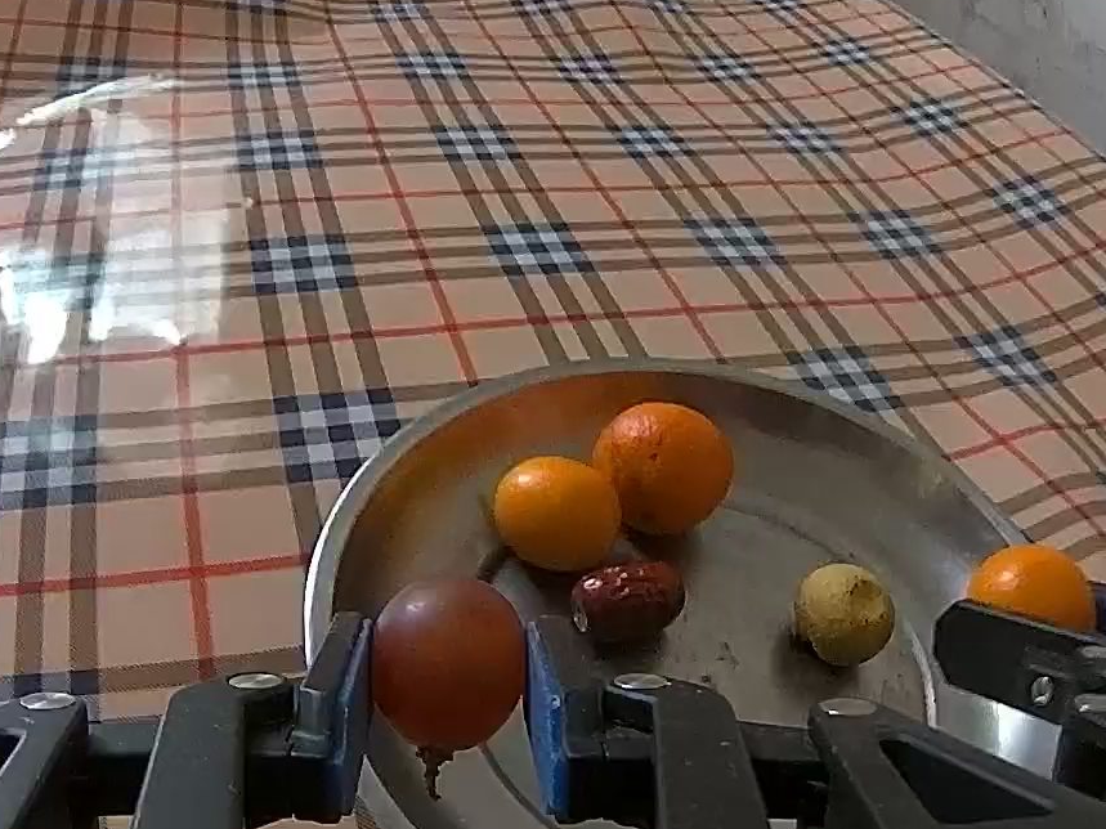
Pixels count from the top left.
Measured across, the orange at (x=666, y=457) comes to 3.6 cm.
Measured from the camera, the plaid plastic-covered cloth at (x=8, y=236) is 37.5 cm away.
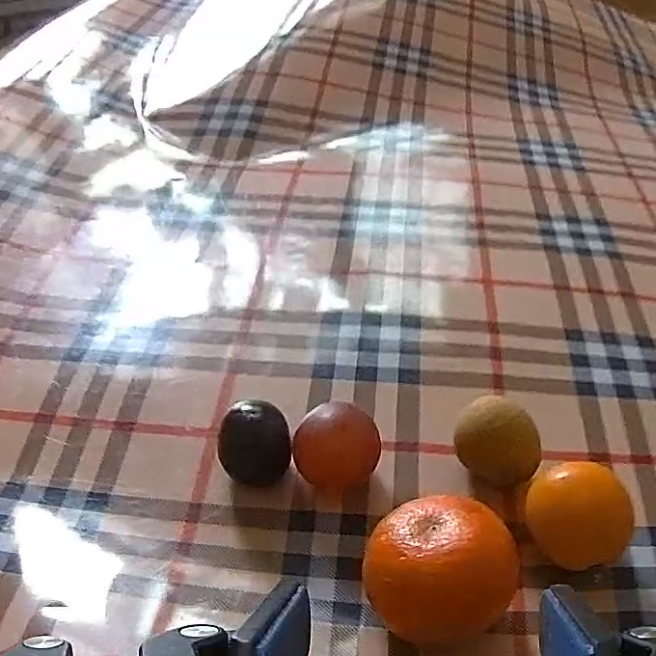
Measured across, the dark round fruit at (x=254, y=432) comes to 2.3 cm.
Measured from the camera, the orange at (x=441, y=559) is 17.6 cm away.
